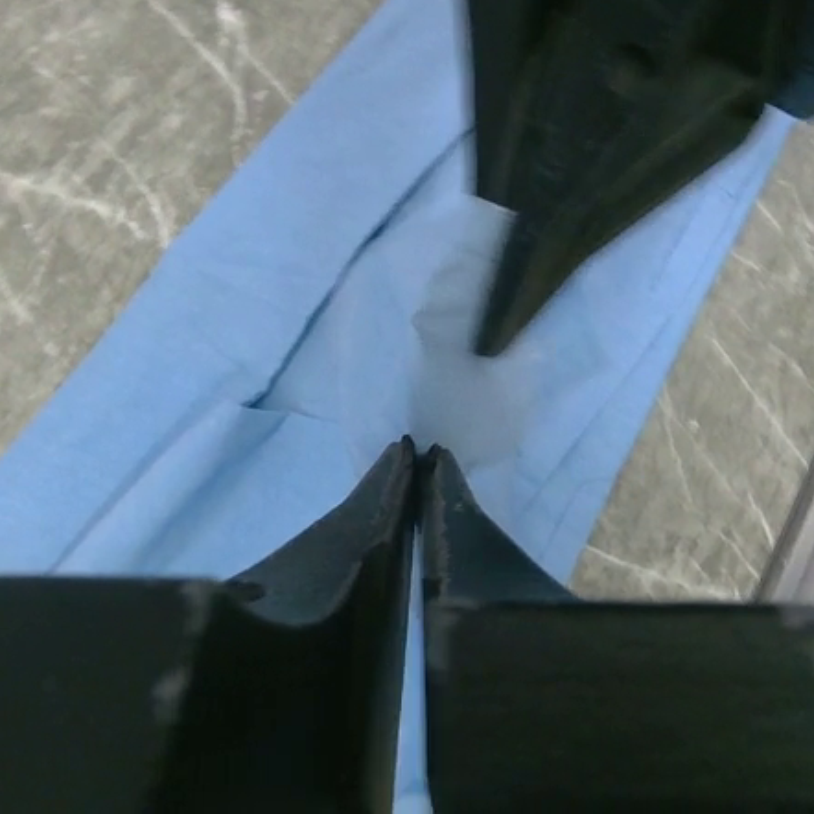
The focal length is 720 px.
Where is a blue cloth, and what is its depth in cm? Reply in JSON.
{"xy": [295, 336], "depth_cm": 37.6}
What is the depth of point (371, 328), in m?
0.383
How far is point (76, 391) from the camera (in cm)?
35.4
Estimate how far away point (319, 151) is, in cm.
41.0
